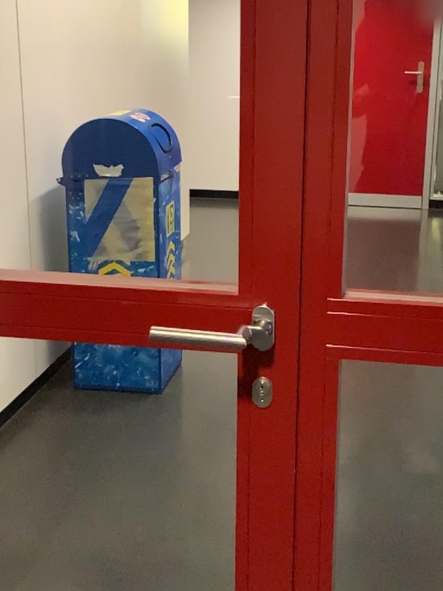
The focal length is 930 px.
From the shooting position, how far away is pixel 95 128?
3.55 metres

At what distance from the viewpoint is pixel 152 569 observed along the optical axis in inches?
103

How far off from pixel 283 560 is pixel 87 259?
2.37m

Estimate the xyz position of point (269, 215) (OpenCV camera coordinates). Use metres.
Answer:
(0.07, -0.11, 1.31)

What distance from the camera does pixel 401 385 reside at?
3.70 meters

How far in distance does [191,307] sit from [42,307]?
231mm

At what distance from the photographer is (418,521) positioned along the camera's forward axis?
284cm

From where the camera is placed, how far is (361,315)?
4.37ft

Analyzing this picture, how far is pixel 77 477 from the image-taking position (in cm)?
310

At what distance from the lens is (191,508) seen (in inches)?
115

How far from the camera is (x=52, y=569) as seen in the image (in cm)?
261

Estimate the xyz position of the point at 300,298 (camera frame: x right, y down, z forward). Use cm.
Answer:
(11, 0, 134)

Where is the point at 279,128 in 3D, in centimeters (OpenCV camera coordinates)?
(8, -23, 126)

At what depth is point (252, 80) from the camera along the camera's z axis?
4.12ft

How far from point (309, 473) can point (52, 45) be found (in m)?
2.66
